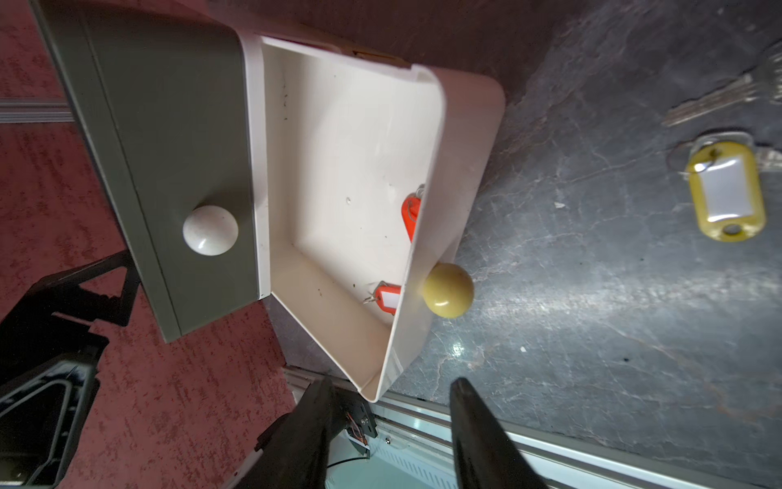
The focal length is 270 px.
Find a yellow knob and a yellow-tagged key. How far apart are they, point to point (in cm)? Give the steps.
Yellow knob: at (449, 291), depth ~ 14.8 cm
Yellow-tagged key: at (710, 189), depth ~ 14.4 cm
Difference in the image plane ~ 14.5 cm
Depth difference = 14.8 - 14.4 = 0.4 cm
Total distance = sqrt(difference in the image plane**2 + depth difference**2) = sqrt(14.5**2 + 0.4**2) = 14.5 cm
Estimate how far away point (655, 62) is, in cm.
14.6
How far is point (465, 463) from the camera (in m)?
0.08
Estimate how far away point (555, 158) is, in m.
0.19
